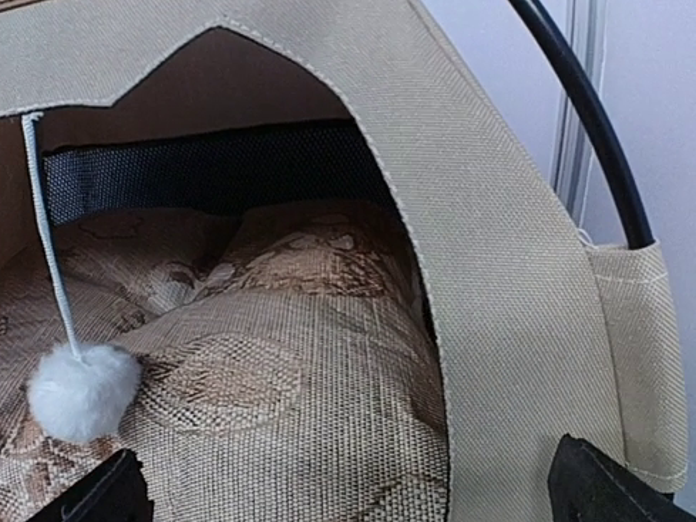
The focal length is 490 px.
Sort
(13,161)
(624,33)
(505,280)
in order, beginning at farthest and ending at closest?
(624,33)
(13,161)
(505,280)

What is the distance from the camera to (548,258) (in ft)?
0.35

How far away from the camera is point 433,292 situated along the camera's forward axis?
0.11 m

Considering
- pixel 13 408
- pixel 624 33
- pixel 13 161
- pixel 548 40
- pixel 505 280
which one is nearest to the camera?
pixel 548 40

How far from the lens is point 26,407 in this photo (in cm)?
18.5

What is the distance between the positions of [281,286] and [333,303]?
3.1 cm

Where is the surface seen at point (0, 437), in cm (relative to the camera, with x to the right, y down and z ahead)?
(-15.6, 8.2, 17.1)

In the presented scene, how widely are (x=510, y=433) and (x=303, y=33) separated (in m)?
0.11

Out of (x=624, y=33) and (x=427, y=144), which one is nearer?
(x=427, y=144)

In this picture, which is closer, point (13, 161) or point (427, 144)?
point (427, 144)

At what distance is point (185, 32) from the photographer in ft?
0.37

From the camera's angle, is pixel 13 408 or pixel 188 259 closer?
pixel 13 408

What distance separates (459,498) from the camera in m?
0.11

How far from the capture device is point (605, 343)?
4.17 inches

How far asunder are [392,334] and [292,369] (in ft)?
0.16

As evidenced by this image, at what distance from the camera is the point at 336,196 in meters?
0.40

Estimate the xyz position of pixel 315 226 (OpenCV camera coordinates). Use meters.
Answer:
(-0.020, -0.021, 0.298)

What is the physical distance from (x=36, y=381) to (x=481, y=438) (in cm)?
14.4

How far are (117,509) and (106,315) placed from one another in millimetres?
210

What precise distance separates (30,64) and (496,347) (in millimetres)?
151

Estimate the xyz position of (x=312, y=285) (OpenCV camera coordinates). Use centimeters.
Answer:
(-1.7, 1.1, 23.0)

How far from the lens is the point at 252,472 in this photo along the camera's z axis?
6.20 inches

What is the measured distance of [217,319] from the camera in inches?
8.23
